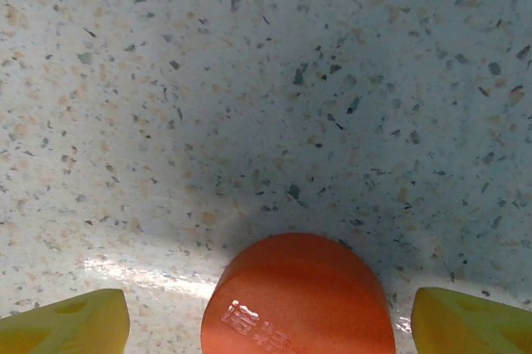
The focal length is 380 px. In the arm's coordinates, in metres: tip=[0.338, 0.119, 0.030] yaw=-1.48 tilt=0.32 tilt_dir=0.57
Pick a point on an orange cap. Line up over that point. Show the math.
Orange cap: pixel (299, 318)
Going straight down, the gripper lands at: (269, 304)
Gap right in the picture ≈ 0.008 m
Gap up in the picture ≈ -0.003 m
Picture right, in the arm's axes = (cos(yaw), sin(yaw)) = (cos(-1.48), sin(-1.48)) = (0.091, -0.996)
Picture up, in the arm's axes = (-sin(yaw), cos(yaw)) = (0.996, 0.091)
Move = gap right * picture right + gap up * picture up = 0.008 * (0.091, -0.996) + (-0.003) * (0.996, 0.091) = (-0.002, -0.008) m
Target = tip + move = (0.338, 0.119) + (-0.002, -0.008) = (0.336, 0.111) m
Length of the move = sqrt((-0.002)^2 + (-0.008)^2) = 0.008 m
Lined up before moving (within 0.02 m)? 0.008 < 0.02, so yes
